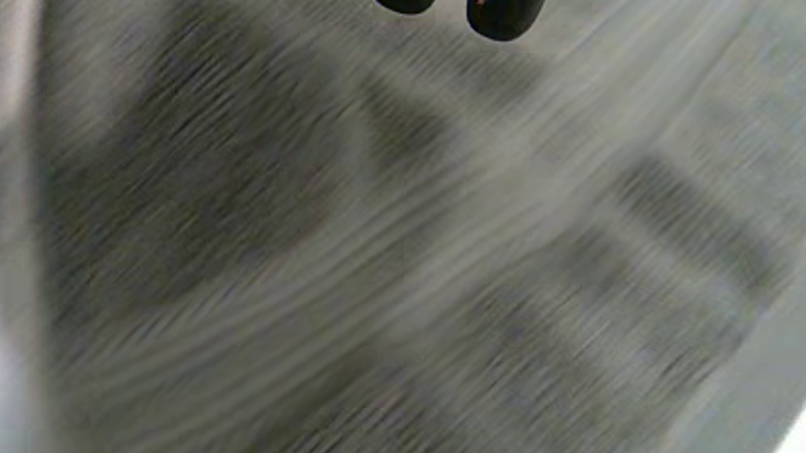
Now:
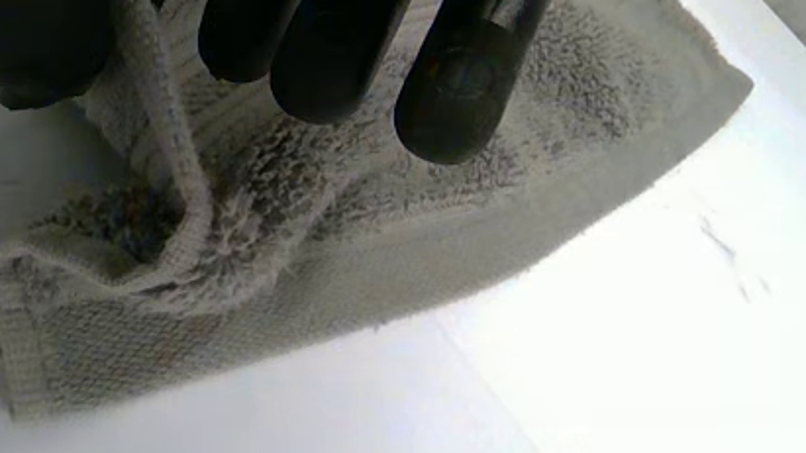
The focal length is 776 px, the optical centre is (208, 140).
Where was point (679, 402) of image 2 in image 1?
out of view
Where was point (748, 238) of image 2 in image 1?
out of view
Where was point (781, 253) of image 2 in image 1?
out of view
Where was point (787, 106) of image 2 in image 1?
out of view
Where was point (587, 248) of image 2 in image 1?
out of view
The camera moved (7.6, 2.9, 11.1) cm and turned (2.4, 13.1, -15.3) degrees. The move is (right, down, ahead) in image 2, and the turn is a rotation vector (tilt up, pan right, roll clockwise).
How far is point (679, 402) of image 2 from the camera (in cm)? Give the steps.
Same point in image 1: out of view, so can't triangulate
Depth by eye ≈ 20.6 cm
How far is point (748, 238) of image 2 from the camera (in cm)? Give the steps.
Same point in image 1: out of view, so can't triangulate
Depth by eye ≈ 29.1 cm
